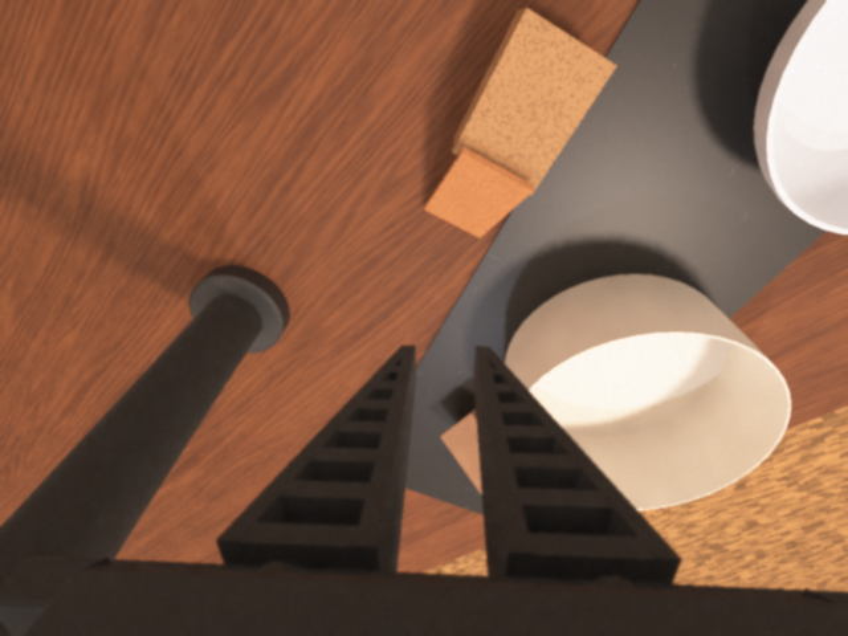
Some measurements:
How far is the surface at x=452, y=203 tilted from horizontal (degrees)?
40
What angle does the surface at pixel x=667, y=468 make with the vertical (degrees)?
2
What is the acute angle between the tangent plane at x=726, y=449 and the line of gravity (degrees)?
1
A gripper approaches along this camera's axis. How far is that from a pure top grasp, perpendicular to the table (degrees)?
35
